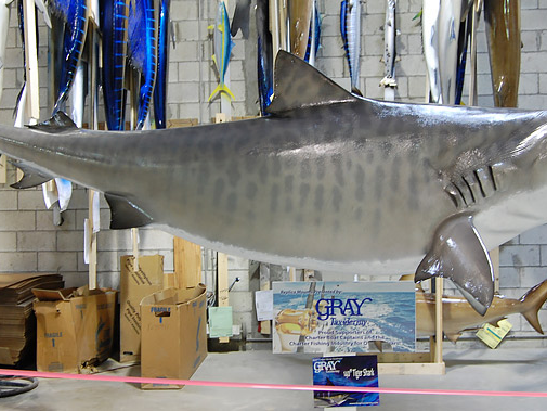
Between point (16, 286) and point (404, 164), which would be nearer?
point (404, 164)

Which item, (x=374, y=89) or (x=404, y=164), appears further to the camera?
(x=374, y=89)

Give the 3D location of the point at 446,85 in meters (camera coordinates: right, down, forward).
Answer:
(0.62, -0.43, 1.98)

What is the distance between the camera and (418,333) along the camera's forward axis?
13.3 ft

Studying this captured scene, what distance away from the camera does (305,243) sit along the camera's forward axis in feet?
2.32

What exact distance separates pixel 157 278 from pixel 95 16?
2515 mm

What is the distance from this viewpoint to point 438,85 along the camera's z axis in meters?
2.90

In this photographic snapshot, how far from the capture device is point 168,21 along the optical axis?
2.22m

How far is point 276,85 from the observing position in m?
0.78

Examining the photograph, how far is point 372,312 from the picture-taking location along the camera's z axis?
2.23m

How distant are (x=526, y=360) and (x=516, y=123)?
4.33 meters

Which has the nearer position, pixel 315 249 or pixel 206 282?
pixel 315 249

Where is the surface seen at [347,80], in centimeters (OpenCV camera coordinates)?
(65, -110, 482)

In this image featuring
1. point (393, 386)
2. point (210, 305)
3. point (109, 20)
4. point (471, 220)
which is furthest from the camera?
point (210, 305)

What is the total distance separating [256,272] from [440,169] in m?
4.18

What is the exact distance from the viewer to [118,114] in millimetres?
1967

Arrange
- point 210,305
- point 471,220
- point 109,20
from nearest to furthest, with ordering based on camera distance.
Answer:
point 471,220
point 109,20
point 210,305

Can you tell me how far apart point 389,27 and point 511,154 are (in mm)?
4066

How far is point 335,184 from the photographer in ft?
2.31

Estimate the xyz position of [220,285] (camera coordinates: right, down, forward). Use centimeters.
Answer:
(-45, 68, 459)

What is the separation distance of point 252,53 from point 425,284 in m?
2.54

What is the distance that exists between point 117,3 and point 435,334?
3140 millimetres

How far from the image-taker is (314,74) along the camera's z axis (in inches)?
30.3
